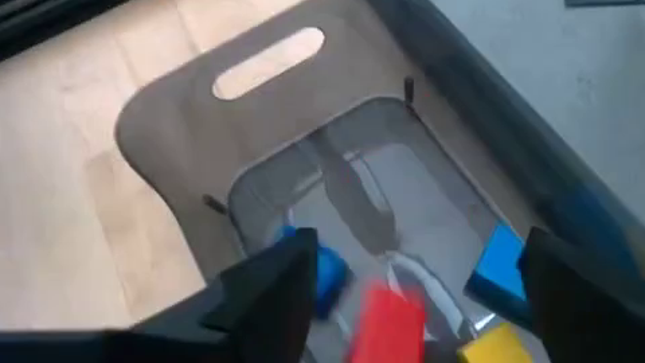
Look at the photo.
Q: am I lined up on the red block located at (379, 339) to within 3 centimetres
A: Nope.
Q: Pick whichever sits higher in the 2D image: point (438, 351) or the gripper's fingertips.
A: The gripper's fingertips.
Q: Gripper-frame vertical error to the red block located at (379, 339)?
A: 7.1 centimetres down.
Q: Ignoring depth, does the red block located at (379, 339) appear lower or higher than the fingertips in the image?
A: Lower.
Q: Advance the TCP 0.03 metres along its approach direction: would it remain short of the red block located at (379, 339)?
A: Yep.
